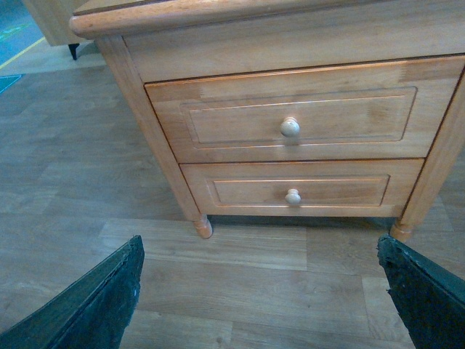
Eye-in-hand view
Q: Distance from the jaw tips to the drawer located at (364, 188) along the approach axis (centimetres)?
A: 32.0cm along the approach axis.
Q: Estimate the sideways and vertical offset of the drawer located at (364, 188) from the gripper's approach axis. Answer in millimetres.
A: The gripper should go 203mm to the right and 179mm down.
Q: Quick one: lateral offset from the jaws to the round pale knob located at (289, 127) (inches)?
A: 2.5in to the right, roughly.
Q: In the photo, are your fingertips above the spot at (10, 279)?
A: Yes.
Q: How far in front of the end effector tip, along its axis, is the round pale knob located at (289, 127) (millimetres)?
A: Around 278mm to go.
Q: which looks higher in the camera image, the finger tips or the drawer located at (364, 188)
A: The drawer located at (364, 188) is higher in the camera image.
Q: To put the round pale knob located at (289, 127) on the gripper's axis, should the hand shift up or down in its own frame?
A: Move the gripper down.
